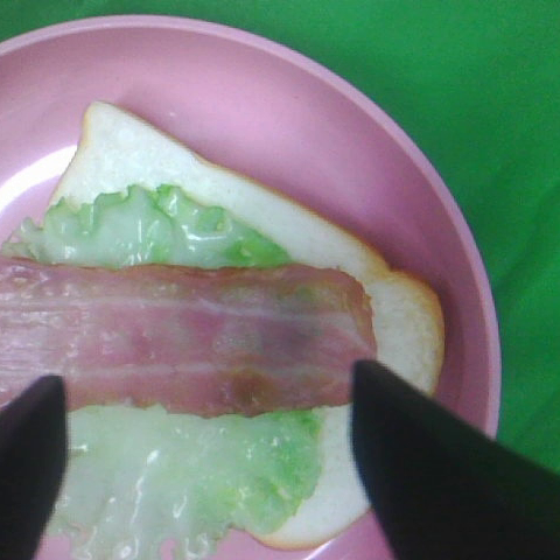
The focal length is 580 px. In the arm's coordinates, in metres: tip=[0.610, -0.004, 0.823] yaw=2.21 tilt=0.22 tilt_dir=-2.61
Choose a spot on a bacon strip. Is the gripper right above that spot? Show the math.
Bacon strip: at (196, 341)
Spot straight below the gripper: (193, 359)
Gap right in the picture ≈ 0.001 m
Gap up in the picture ≈ 0.004 m
Picture right, in the arm's axes = (cos(yaw), sin(yaw)) = (cos(2.21), sin(2.21)) = (-0.597, 0.803)
Picture up, in the arm's axes = (-sin(yaw), cos(yaw)) = (-0.803, -0.597)
Move = gap right × picture right + gap up × picture up = 0.001 × (-0.597, 0.803) + 0.004 × (-0.803, -0.597) = (-0.004, -0.002) m
Target = tip + move = (0.610, -0.004) + (-0.004, -0.002) = (0.606, -0.006) m
Length of the move = √((-0.004)² + (-0.002)²) = 0.004 m
Lined up (within 0.02 m)? 0.004 < 0.02, so yes
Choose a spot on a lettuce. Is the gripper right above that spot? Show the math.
Lettuce: at (155, 477)
Spot straight below the gripper: (193, 359)
Gap right in the picture ≈ -0.010 m
Gap up in the picture ≈ -0.044 m
Picture right, in the arm's axes = (cos(yaw), sin(yaw)) = (cos(2.21), sin(2.21)) = (-0.597, 0.803)
Picture up, in the arm's axes = (-sin(yaw), cos(yaw)) = (-0.803, -0.597)
Move = gap right × picture right + gap up × picture up = -0.010 × (-0.597, 0.803) + (-0.044) × (-0.803, -0.597) = (0.041, 0.018) m
Target = tip + move = (0.610, -0.004) + (0.041, 0.018) = (0.651, 0.014) m
Length of the move = √(0.041² + 0.018²) = 0.045 m
Lined up (within 0.02 m)? 0.045 ≥ 0.02, so no
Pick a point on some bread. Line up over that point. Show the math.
Bread: at (121, 152)
Spot straight below the gripper: (193, 359)
Gap right in the picture ≈ -0.020 m
Gap up in the picture ≈ 0.055 m
Picture right, in the arm's axes = (cos(yaw), sin(yaw)) = (cos(2.21), sin(2.21)) = (-0.597, 0.803)
Picture up, in the arm's axes = (-sin(yaw), cos(yaw)) = (-0.803, -0.597)
Move = gap right × picture right + gap up × picture up = -0.020 × (-0.597, 0.803) + 0.055 × (-0.803, -0.597) = (-0.032, -0.049) m
Target = tip + move = (0.610, -0.004) + (-0.032, -0.049) = (0.578, -0.053) m
Length of the move = √((-0.032)² + (-0.049)²) = 0.059 m
Lined up before moving (within 0.02 m)? 0.059 ≥ 0.02, so no
